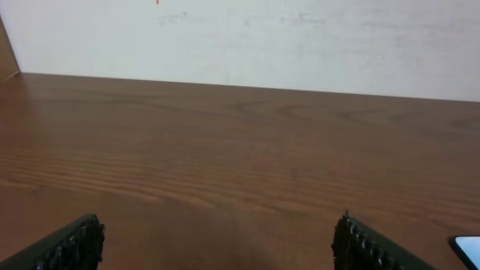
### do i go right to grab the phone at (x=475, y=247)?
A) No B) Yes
B

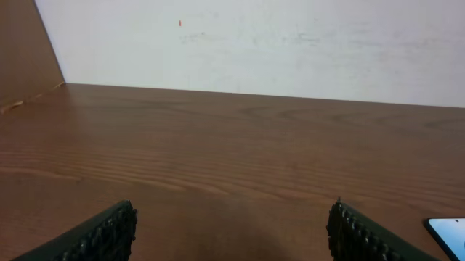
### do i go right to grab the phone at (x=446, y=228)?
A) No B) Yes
B

